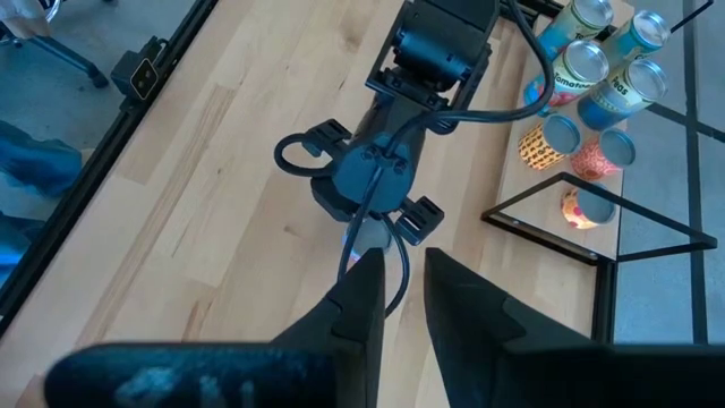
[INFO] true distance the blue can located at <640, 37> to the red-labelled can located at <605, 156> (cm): 20.5
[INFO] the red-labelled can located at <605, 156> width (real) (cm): 6.0
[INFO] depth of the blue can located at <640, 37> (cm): 55.6
